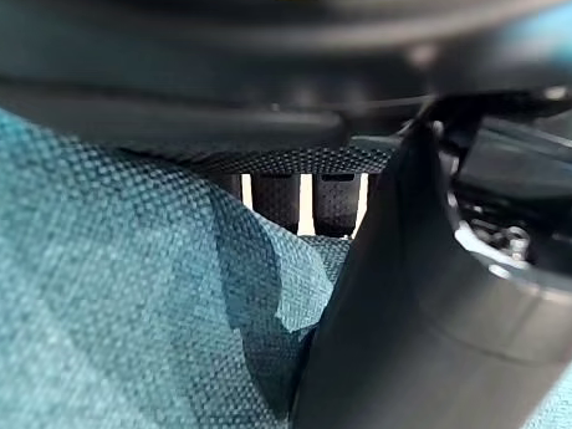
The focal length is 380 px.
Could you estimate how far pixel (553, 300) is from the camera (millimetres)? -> 62 millimetres or so.
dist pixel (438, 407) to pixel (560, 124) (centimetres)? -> Roughly 6.0 centimetres in a straight line.
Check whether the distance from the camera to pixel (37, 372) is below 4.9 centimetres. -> no
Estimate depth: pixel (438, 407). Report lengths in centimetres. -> Roughly 7.7 centimetres.
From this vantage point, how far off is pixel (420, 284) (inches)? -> That's 2.7 inches.
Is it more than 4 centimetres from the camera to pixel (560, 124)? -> yes
